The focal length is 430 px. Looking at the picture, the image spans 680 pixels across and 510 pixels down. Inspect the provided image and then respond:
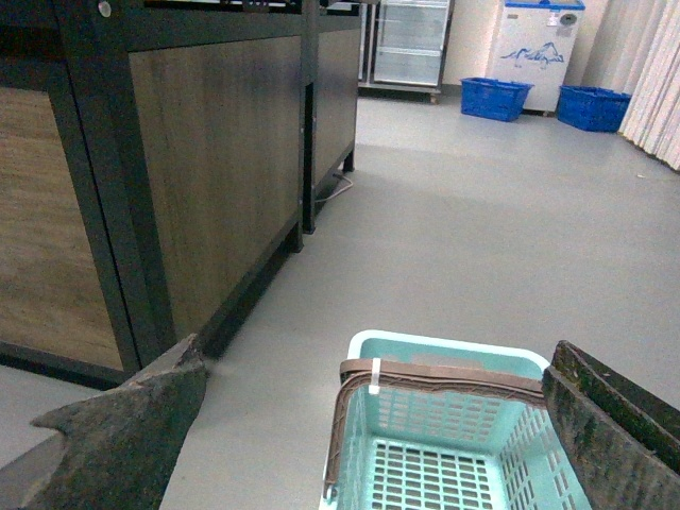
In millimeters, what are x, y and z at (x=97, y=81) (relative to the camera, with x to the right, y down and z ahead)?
(-261, -193, 453)

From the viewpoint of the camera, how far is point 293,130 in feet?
3.436

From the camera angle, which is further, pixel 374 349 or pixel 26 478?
pixel 374 349

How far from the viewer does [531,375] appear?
0.613 metres

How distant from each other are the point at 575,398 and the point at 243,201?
0.807 meters

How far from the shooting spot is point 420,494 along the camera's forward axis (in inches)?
24.74

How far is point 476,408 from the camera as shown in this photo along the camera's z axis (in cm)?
63.1

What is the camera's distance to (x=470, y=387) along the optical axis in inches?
16.66

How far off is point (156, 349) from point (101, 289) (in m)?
0.118

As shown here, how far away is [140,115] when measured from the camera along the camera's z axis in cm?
51.2

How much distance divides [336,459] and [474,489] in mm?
323

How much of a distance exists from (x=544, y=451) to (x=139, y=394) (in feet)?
1.954

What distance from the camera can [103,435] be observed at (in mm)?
68

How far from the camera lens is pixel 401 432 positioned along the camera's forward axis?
69.3 cm

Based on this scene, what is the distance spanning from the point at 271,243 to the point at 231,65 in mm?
442

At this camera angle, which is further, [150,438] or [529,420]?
[529,420]

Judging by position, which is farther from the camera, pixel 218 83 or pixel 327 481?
pixel 218 83

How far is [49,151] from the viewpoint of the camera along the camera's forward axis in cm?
51.8

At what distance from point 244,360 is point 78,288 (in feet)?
1.116

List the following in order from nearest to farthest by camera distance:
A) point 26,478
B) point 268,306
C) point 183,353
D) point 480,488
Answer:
point 26,478 < point 183,353 < point 480,488 < point 268,306

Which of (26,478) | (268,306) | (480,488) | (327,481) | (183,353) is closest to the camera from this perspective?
(26,478)

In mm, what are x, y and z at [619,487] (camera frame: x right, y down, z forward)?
(50, 41, 76)

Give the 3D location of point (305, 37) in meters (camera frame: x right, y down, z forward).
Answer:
(-0.081, -0.535, 1.012)
